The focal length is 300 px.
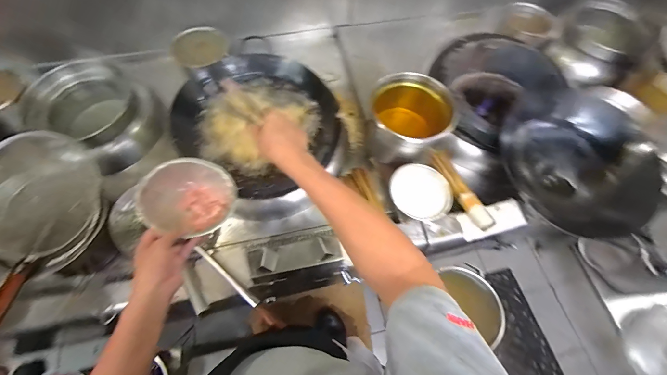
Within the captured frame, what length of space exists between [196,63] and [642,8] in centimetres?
215.6

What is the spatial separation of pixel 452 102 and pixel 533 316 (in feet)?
4.258

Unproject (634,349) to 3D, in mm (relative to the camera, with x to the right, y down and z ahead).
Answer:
(1229, 662, 1223)

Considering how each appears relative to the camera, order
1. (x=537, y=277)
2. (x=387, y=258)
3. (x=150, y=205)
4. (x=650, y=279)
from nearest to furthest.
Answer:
(x=387, y=258) → (x=150, y=205) → (x=650, y=279) → (x=537, y=277)

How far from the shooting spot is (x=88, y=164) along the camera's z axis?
2.974 ft

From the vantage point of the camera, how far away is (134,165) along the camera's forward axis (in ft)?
3.265

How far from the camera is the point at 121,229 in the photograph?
81.1cm

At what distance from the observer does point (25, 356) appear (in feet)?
3.565

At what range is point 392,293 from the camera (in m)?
0.369

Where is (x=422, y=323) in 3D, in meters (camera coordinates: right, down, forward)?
(0.087, 0.133, 0.293)

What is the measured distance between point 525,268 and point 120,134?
1.838 meters

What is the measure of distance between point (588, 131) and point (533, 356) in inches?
42.72

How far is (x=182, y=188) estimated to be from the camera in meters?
0.642

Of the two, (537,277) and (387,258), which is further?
(537,277)

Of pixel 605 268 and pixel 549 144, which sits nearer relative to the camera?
pixel 549 144

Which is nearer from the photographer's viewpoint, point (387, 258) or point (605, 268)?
point (387, 258)

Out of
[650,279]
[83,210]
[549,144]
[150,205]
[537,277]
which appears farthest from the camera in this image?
[537,277]

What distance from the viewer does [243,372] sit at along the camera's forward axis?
34.3 centimetres

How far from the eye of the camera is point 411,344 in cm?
28.3

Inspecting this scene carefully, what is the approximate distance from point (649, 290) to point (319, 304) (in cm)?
127.6

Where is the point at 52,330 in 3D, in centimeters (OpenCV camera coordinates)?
(-103.3, 52.4, 110.1)

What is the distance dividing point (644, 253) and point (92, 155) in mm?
1831

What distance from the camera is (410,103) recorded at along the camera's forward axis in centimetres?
88.2
